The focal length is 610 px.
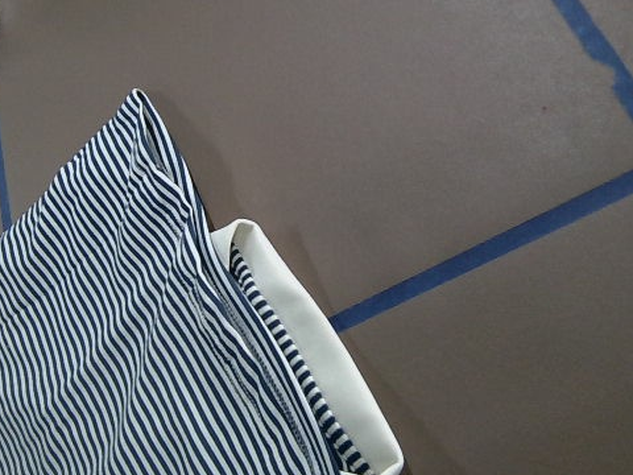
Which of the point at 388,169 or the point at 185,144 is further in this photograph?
the point at 185,144

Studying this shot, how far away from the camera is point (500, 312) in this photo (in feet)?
0.933

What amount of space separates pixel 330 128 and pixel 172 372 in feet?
0.556

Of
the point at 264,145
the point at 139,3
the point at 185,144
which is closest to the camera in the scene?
the point at 264,145

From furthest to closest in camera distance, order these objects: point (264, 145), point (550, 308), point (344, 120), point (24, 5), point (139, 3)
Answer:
point (24, 5) > point (139, 3) > point (264, 145) > point (344, 120) > point (550, 308)

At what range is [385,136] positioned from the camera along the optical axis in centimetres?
33.6

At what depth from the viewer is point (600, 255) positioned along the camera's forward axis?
272 mm

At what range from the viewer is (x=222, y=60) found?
40.8 centimetres

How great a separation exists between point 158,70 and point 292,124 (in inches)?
5.05

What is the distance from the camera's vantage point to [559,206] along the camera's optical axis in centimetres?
28.5

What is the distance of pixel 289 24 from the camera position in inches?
15.26

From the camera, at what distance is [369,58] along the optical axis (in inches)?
13.92

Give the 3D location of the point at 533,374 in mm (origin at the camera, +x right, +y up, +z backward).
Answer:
(96, -60, -271)

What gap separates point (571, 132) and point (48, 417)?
13.92 inches

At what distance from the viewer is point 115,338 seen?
380 millimetres

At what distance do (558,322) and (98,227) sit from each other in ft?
0.966

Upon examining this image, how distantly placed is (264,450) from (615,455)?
16.4 cm

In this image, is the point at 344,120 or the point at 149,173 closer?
the point at 344,120

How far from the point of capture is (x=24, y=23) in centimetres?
52.1

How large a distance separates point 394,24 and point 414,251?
13.5cm

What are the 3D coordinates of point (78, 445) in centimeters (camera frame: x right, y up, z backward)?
(-14.9, -13.0, -37.4)

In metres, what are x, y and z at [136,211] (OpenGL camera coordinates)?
(-0.115, 0.016, -0.387)
